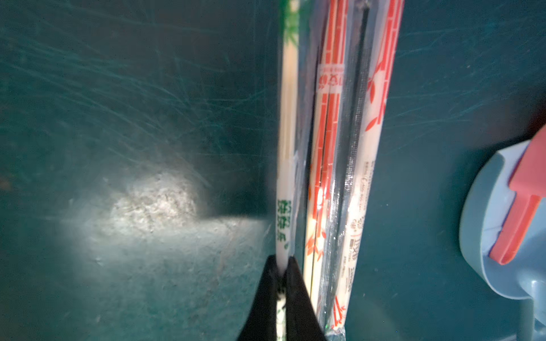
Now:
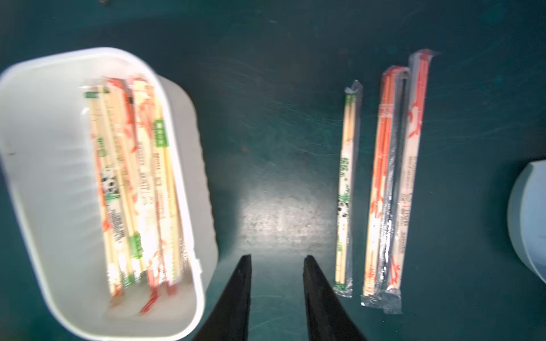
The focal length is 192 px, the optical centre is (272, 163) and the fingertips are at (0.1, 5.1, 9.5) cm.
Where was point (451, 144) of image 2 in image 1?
[419, 136]
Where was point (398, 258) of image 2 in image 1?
[344, 298]
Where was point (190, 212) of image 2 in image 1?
out of view
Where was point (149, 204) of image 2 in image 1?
out of view
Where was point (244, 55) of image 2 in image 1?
out of view
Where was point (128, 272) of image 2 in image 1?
out of view
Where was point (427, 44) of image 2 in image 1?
out of view
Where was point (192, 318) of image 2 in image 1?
out of view
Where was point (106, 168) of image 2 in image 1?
out of view
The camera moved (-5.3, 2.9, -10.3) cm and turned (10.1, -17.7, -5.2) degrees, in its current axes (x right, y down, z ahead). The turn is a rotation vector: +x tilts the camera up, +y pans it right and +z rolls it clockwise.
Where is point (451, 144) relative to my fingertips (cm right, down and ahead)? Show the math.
In image 1: (419, 136)
Lens distortion: small
With the camera's turn undone = (419, 136) rotated by (-10.1, 17.7, 5.2) degrees = (548, 188)
Parallax in x = 548 - 451 = 97 px
Pixels from centre = 548 - 272 = 276 px
Depth = (focal length · move right - pixels from centre · move ahead) / parallax = (192 · (-5.3) - 276 · (-10.3)) / 97 = (-1017.6 - (-2842.8)) / 97 = 1825.2 / 97 = 18.8 cm
Right of the camera ≈ 17.6 cm
Down from the camera ≈ -1.7 cm
Offset = (right, down, depth) - fingertips = (17.6, -1.7, 18.8) - (0.1, 5.1, 9.5) = (17.5, -6.8, 9.3) cm
Between the fingers? no
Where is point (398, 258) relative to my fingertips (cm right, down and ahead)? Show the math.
In image 1: (344, 298)
Lens distortion: small
With the camera's turn undone = (344, 298) rotated by (-10.1, 17.7, 5.2) degrees = (426, 406)
Parallax in y = 406 - 258 = 148 px
Pixels from centre = 406 - 163 = 243 px
Depth = (focal length · move down - pixels from centre · move ahead) / parallax = (192 · 2.9 - 243 · (-10.3)) / 148 = (556.8 - (-2502.9)) / 148 = 3059.7 / 148 = 20.7 cm
Right of the camera ≈ 13.7 cm
Down from the camera ≈ 9.6 cm
Offset = (right, down, depth) - fingertips = (13.7, 9.6, 20.7) - (0.1, 5.1, 9.5) = (13.6, 4.5, 11.2) cm
Between the fingers? no
